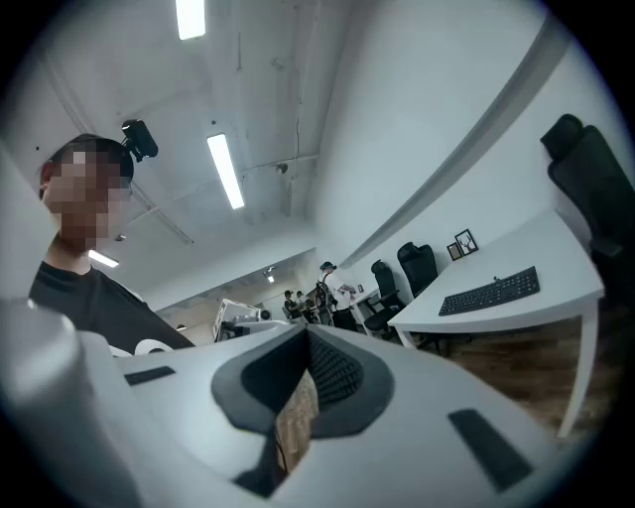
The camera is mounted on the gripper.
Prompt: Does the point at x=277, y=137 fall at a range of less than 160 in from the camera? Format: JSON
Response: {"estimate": true}

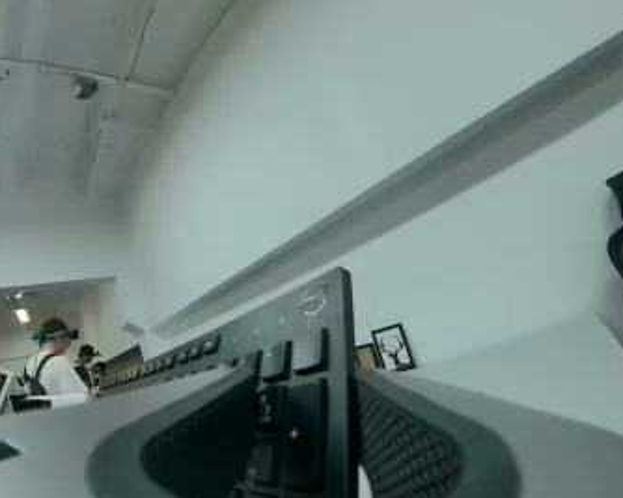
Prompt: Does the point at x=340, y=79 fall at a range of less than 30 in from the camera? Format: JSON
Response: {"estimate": false}

